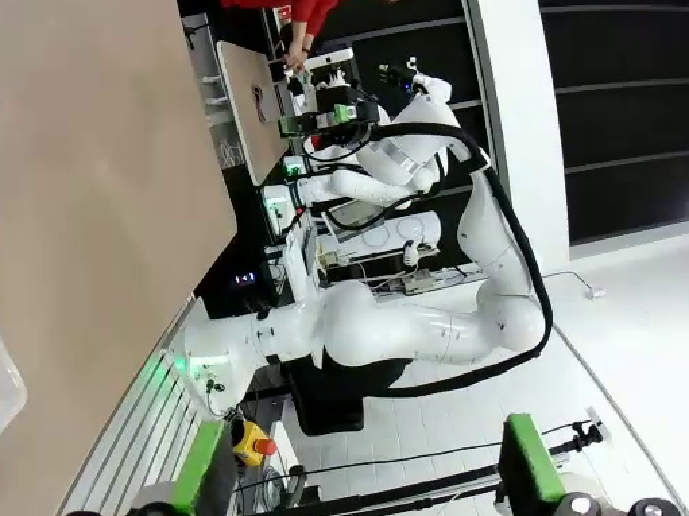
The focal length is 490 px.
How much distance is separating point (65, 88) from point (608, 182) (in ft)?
17.60

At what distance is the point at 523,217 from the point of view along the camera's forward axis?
181.99 inches

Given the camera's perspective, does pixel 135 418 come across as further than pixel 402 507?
No

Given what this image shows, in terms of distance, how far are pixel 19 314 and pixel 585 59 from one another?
16.969 ft

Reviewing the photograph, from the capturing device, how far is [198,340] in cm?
93.5

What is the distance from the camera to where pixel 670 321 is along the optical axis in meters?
3.56

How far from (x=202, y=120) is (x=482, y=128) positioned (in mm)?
4118

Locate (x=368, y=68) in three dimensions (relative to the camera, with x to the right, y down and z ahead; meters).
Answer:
(0.217, -1.824, 4.441)

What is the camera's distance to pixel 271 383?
9.736 ft

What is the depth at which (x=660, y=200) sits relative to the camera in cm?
480.2

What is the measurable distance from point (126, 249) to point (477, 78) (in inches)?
177.92

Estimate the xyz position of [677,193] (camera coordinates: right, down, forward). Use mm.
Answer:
(3881, -831, 4767)

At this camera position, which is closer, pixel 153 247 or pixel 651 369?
pixel 153 247

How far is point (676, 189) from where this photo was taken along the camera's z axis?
4.75 meters

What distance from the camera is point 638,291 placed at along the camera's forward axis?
4075mm

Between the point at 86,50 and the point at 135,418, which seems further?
the point at 135,418

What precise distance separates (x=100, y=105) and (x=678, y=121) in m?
5.79

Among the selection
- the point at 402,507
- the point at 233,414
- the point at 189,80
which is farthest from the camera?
the point at 402,507

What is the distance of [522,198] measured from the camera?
454.7cm

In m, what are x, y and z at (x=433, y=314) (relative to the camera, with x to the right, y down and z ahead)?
(0.172, 0.109, 0.932)

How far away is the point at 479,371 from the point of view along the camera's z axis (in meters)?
0.91

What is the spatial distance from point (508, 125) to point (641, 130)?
1.70 m

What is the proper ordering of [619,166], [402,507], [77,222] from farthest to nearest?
[619,166] → [402,507] → [77,222]
